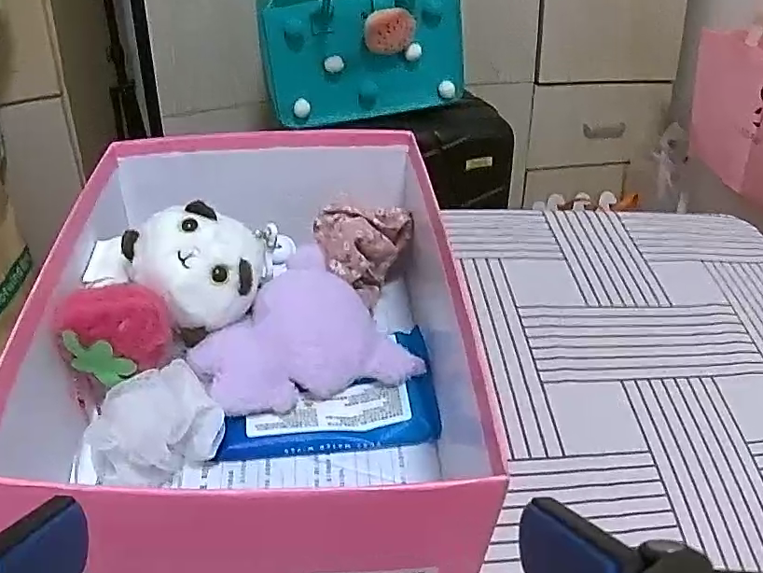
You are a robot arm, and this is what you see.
Q: Is the white soft toy too wide to go between the gripper's fingers at their full opening of 4.2 cm?
A: Yep.
Q: Image-space vertical direction needed to move the white soft toy onto the pink box seen at 229,559: up or down?
A: Down.
